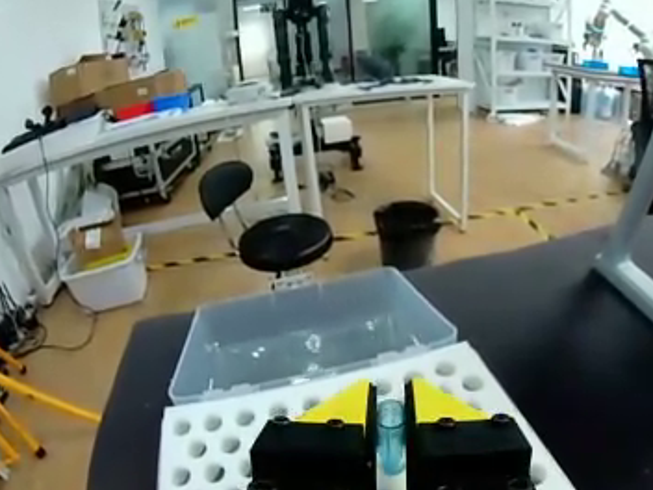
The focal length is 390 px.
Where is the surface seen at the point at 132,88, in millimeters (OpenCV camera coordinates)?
(-1421, -1081, 2411)

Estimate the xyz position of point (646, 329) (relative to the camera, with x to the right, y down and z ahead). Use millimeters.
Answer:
(222, 63, 206)

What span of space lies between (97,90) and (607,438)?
318.5 centimetres

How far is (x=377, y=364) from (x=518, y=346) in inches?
5.02

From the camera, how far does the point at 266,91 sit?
5.015 feet

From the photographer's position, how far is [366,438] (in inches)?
3.35

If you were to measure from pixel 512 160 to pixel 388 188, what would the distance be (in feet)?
3.62

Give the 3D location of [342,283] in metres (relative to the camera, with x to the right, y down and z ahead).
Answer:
(0.010, 0.025, 0.259)

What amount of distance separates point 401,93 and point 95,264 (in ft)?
5.04

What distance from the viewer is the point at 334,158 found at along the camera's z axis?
3224 mm

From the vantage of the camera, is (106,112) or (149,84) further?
(149,84)

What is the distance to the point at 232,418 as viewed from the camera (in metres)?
0.13

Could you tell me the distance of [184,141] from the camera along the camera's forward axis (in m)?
3.26

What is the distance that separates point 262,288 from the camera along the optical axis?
168.1cm

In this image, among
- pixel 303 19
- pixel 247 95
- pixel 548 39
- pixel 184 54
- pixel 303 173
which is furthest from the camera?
pixel 184 54

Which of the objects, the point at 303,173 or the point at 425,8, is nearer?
the point at 303,173

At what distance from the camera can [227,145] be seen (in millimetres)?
4128

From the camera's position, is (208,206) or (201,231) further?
(201,231)

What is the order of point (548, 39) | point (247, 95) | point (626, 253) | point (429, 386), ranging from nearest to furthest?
1. point (429, 386)
2. point (626, 253)
3. point (247, 95)
4. point (548, 39)

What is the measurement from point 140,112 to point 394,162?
1.96 meters

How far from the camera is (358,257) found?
72.47 inches

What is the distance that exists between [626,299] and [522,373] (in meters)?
0.12

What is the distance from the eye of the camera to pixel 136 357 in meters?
0.26
